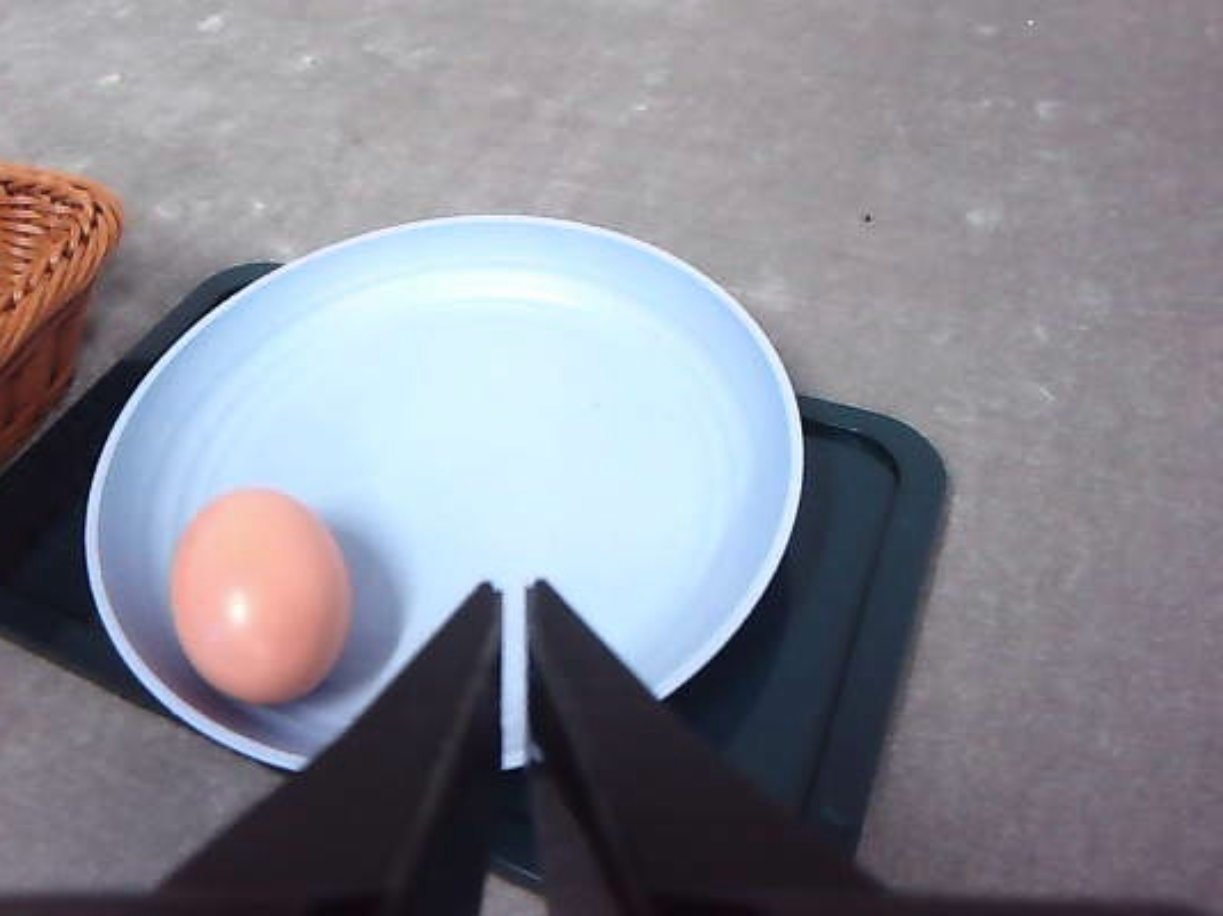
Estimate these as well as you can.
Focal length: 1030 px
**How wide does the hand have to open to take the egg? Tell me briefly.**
I'd estimate 4.3cm.

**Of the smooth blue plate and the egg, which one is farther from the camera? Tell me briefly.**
I think the smooth blue plate.

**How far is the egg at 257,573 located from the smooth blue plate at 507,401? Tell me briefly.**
The distance is about 10.9cm.

